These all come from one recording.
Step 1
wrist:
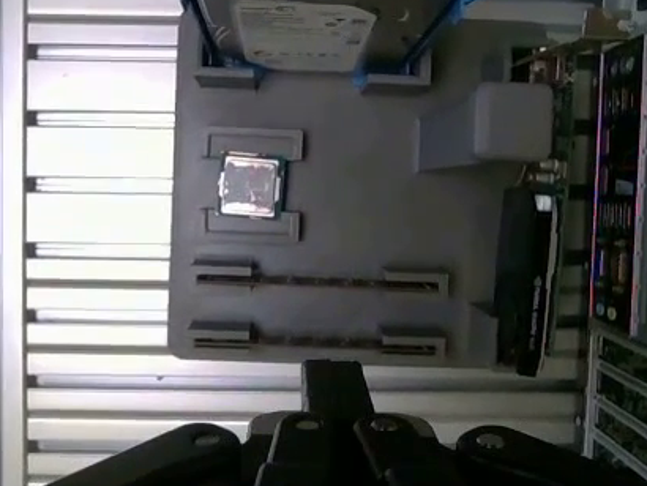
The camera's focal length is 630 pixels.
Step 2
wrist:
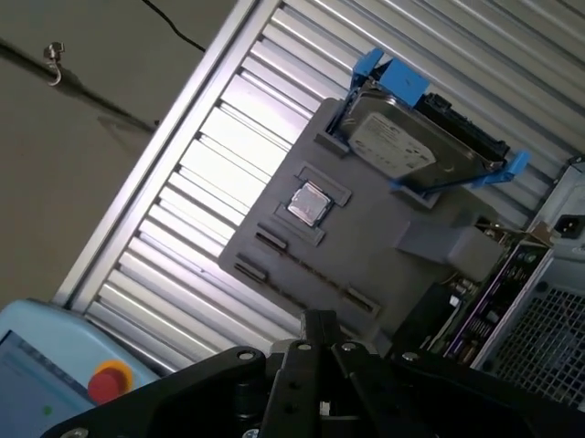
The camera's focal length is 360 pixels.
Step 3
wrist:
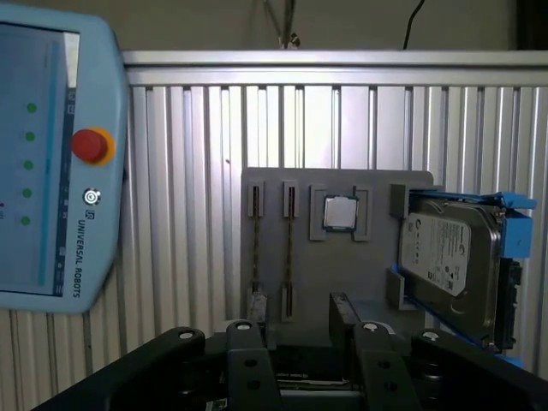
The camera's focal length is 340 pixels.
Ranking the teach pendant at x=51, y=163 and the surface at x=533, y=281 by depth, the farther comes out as the surface at x=533, y=281.
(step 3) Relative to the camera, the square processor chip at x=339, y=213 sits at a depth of 14 inches.
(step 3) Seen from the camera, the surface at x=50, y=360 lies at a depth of 15 inches.
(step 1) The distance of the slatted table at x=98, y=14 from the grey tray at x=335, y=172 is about 7 inches.
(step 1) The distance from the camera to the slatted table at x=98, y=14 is 14 inches.
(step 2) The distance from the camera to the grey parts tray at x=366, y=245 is 14 inches.
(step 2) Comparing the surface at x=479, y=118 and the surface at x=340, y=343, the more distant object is the surface at x=479, y=118.
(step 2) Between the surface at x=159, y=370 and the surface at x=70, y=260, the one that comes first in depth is the surface at x=159, y=370.
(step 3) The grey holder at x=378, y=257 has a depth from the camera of 15 inches.
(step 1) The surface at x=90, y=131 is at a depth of 14 inches.
